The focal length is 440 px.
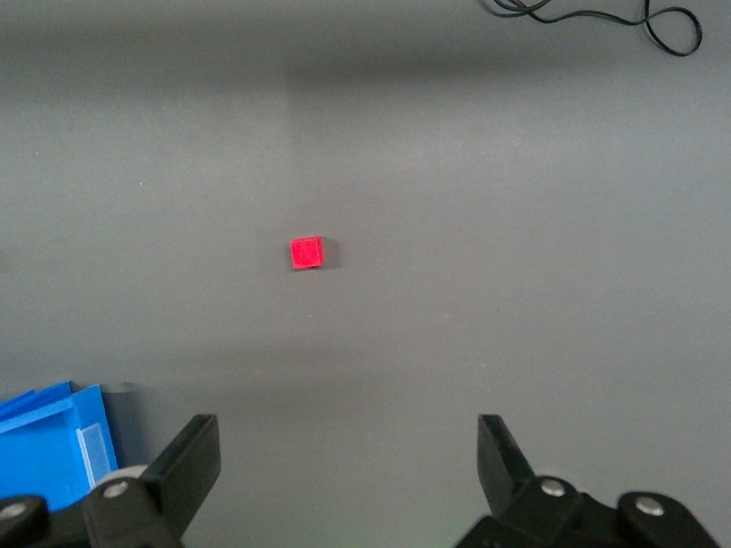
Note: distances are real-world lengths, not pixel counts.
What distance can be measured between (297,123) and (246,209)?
134 mm

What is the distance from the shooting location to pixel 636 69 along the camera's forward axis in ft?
1.841

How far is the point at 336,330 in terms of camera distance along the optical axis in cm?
61.9

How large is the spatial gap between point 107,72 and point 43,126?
4.51 inches

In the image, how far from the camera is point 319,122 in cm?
58.4

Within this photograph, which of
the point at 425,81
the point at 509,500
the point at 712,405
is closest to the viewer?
the point at 509,500

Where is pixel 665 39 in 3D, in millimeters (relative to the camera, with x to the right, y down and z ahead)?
(376, -300, 555)

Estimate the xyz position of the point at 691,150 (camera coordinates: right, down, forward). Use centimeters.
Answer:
(42.2, -16.4, 57.2)

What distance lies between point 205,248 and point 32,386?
332 millimetres

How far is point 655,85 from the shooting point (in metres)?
0.563

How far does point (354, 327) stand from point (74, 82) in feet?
1.629

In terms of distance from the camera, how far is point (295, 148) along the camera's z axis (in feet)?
1.930

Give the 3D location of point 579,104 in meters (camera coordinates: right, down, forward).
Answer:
(0.274, -0.223, 0.569)

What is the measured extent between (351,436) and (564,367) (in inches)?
12.55

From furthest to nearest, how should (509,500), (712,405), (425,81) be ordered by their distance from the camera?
(712,405), (425,81), (509,500)

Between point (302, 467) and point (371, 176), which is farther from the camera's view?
point (302, 467)

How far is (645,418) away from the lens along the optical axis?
24.55 inches

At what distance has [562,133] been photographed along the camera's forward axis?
575 millimetres

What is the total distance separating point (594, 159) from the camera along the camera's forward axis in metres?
0.578

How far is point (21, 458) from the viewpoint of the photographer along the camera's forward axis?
0.575m

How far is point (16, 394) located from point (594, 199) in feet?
2.823
